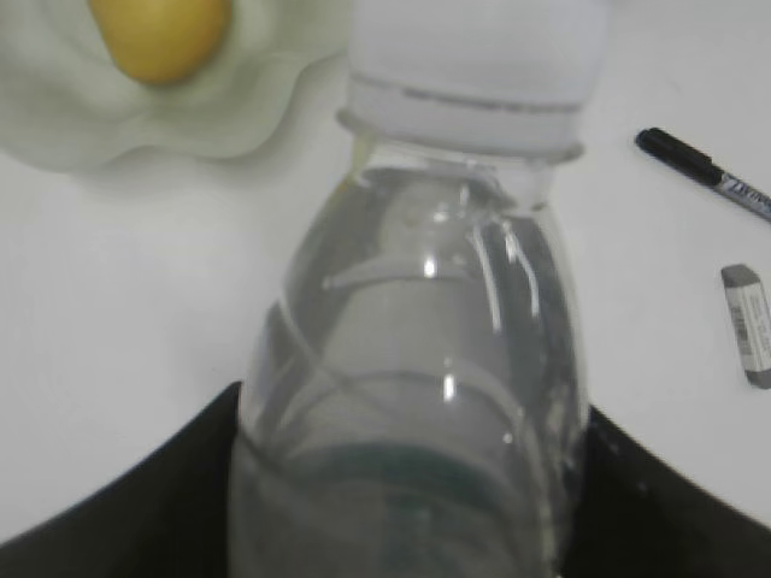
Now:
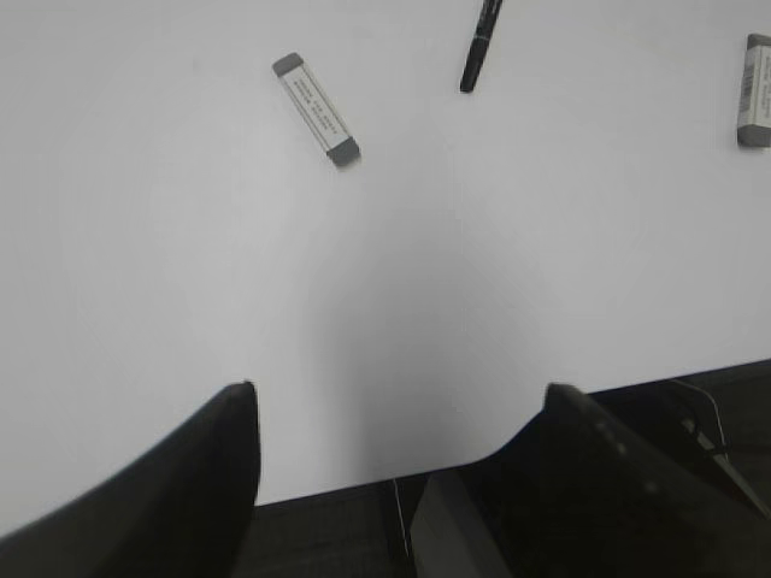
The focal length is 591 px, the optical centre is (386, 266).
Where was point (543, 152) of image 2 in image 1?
hidden
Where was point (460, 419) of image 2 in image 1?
out of view
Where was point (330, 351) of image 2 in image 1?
out of view
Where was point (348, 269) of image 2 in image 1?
out of view
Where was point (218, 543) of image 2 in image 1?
on the gripper
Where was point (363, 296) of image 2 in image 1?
out of view
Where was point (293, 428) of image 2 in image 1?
out of view
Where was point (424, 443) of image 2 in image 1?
out of view
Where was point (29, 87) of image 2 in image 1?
out of view
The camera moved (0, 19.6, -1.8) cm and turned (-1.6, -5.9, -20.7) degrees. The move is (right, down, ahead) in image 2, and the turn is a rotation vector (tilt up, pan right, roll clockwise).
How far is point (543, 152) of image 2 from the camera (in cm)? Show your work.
Same point in image 1: hidden, so can't triangulate
Estimated depth ≈ 31.3 cm
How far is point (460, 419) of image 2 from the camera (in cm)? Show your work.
Same point in image 1: out of view, so can't triangulate
Estimated depth ≈ 31.1 cm
